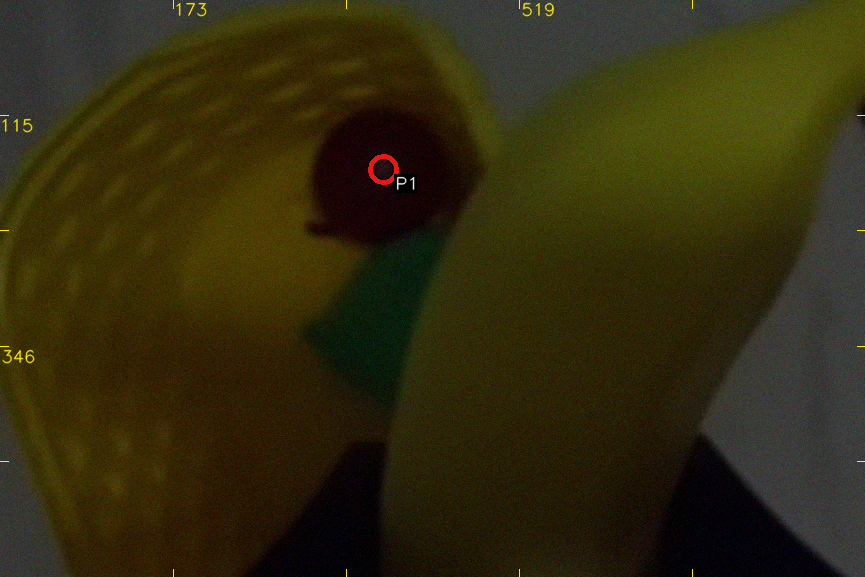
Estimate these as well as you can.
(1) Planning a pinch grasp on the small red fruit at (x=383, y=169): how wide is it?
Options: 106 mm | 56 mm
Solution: 56 mm
